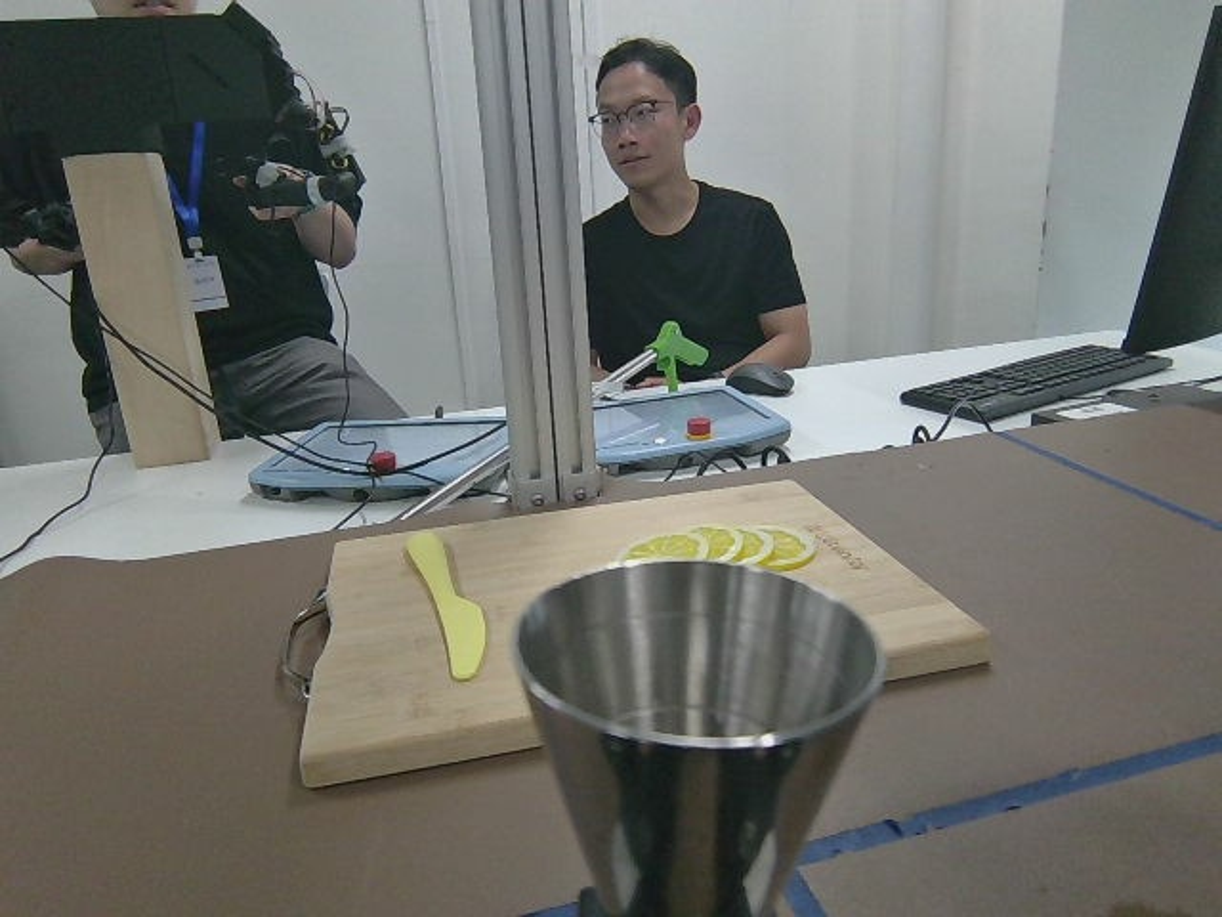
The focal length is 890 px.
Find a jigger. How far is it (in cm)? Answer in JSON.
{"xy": [701, 692], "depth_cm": 14.2}
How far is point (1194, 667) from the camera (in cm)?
43.2
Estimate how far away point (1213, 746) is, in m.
0.377
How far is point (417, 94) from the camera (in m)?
2.332
